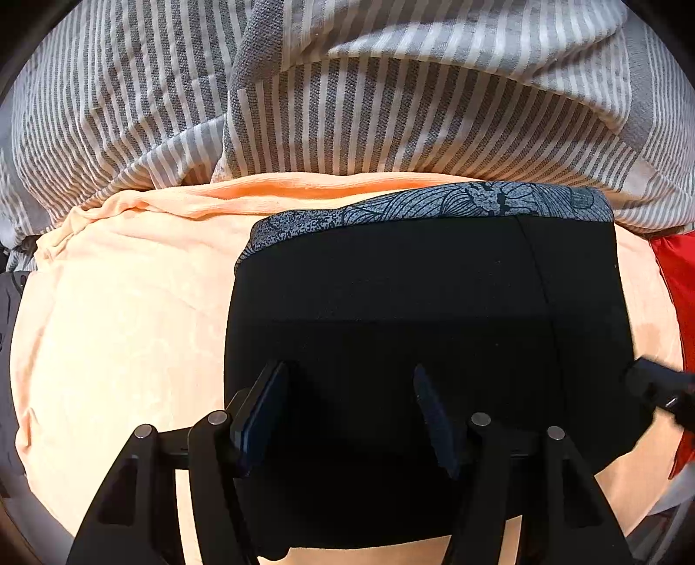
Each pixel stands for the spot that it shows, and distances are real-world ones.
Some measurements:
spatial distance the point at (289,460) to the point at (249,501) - 3.3 centimeters
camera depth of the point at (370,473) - 9.8 centimeters
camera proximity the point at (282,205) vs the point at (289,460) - the point at (289,460)
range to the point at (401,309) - 12.4 centimeters
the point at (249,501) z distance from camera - 9.3 centimeters
